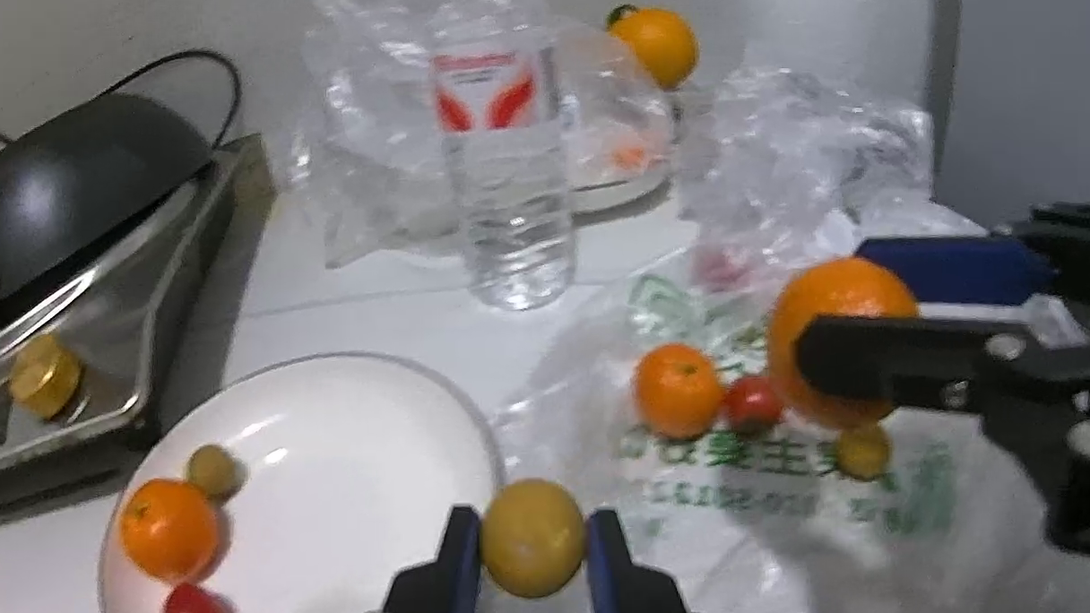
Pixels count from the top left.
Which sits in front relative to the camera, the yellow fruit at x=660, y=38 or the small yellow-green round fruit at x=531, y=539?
The small yellow-green round fruit.
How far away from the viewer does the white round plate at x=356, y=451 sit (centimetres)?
About 23.7 cm.
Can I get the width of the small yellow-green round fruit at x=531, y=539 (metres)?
About 0.022 m.
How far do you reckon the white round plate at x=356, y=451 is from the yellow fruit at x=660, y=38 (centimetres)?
About 46.8 cm.
